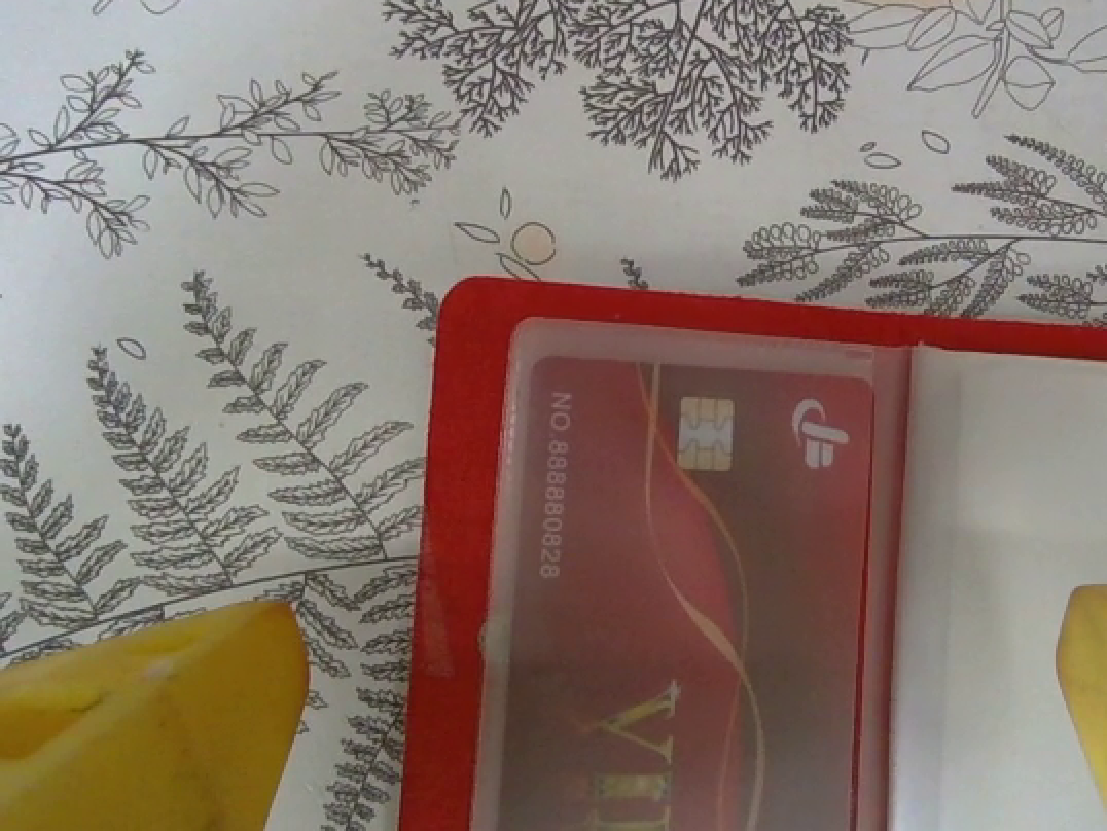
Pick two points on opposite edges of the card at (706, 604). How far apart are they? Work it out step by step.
Physical span ≈ 5.7 cm
Endpoints: (492, 592), (864, 614)
Apparent span = √((864 − 492)² + (614 − 592)²) = 373 px
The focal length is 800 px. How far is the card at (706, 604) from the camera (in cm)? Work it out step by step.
Depth = focal length × physical span ÷ apparent span = 800 × 5.7 ÷ 373 = 12.2 cm
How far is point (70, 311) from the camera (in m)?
0.131
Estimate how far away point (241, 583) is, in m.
0.128
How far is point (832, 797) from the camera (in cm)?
12.1
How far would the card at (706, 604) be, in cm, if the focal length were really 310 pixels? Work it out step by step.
Depth = focal length × physical span ÷ apparent span = 310 × 5.7 ÷ 373 = 4.7 cm
